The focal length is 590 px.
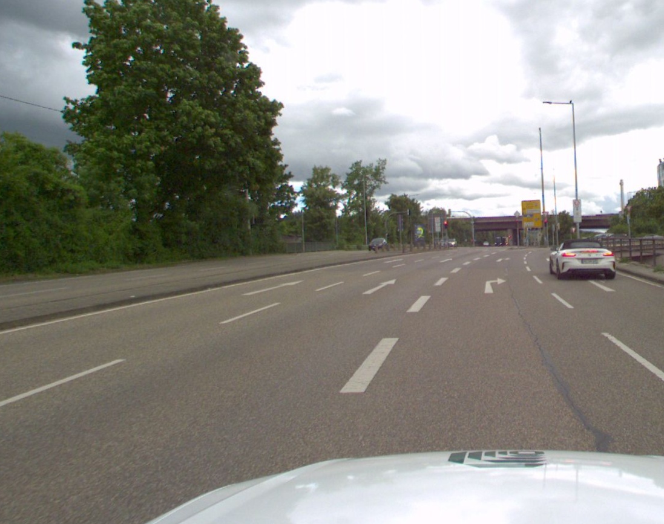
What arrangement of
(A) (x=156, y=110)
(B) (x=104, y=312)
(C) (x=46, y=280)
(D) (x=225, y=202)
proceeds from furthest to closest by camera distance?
(D) (x=225, y=202), (A) (x=156, y=110), (C) (x=46, y=280), (B) (x=104, y=312)

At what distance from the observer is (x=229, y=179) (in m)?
43.5

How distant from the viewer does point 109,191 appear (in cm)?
3294

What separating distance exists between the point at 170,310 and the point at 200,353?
526cm

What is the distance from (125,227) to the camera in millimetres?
33508

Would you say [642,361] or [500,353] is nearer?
[642,361]

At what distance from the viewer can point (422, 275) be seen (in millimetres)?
21254

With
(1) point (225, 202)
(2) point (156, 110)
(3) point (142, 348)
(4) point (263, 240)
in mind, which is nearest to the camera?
(3) point (142, 348)

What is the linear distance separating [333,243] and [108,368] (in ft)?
209

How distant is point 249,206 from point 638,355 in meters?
42.1

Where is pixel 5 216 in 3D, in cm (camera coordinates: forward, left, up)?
(2642, 1180, 181)

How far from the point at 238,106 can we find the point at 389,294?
22674mm

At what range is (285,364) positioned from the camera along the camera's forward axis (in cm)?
741

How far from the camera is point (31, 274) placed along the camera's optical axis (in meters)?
27.6

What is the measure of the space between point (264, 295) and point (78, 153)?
27682 mm

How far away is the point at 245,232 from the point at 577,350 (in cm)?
4232

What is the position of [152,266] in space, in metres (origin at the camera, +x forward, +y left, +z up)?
(35.21, 8.99, -0.15)

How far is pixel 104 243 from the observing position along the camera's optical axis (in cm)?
3188

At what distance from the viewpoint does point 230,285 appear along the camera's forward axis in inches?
791

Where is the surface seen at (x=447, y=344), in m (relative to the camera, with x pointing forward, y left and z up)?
(7.96, -1.60, -1.12)

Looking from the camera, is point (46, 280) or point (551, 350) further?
point (46, 280)

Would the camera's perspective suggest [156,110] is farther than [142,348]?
Yes

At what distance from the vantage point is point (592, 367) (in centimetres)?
618
